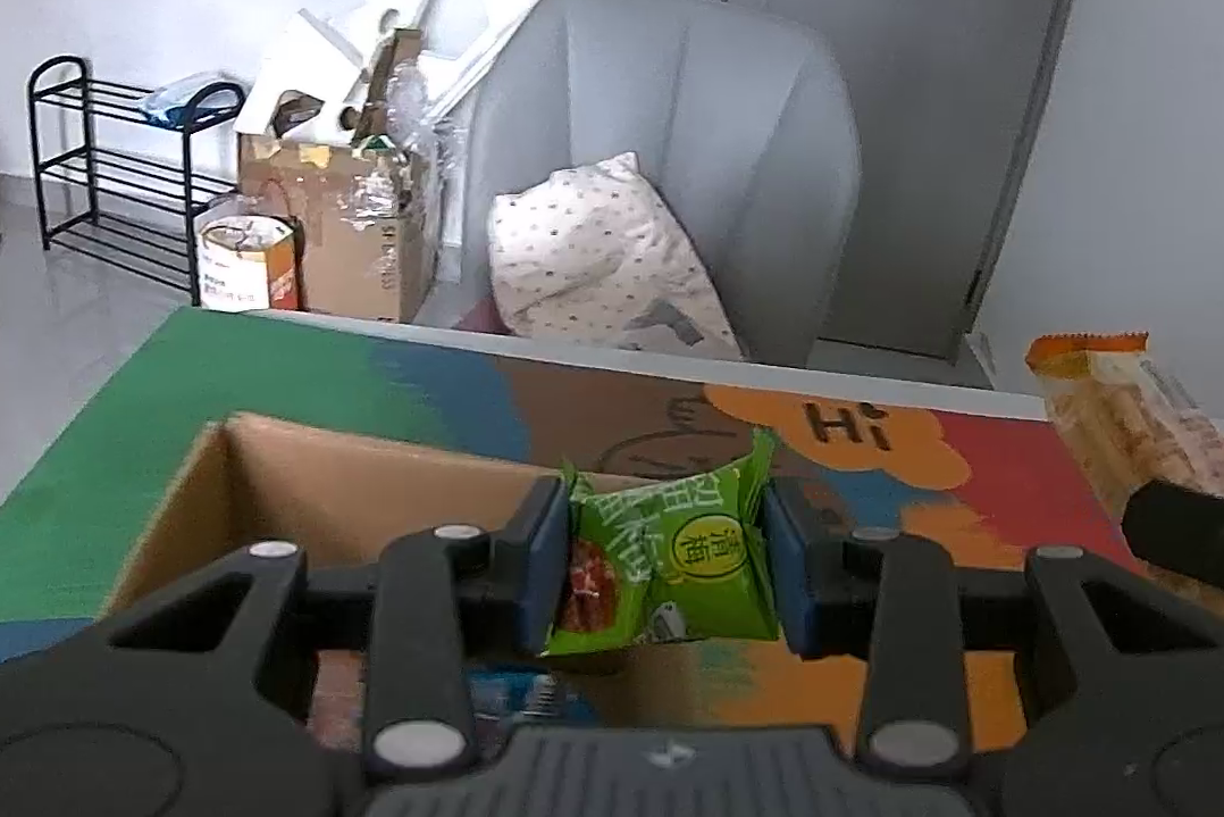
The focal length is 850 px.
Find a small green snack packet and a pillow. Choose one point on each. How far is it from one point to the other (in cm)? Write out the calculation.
Small green snack packet: pixel (667, 564), depth ≈ 13.6 cm
Pillow: pixel (592, 260), depth ≈ 96.2 cm
Gap across the image ≈ 12.1 cm
Depth gap = 96.2 - 13.6 = 82.6 cm
Total distance = √(gap across the image² + depth gap²) = √(12.1² + 82.6²) = 83.5 cm
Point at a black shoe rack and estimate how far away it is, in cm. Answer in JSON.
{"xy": [156, 240], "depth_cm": 198.6}
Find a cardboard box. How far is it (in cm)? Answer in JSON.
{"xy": [257, 476], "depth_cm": 25.7}
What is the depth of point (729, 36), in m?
1.051
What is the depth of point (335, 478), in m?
0.259
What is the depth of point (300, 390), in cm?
44.3
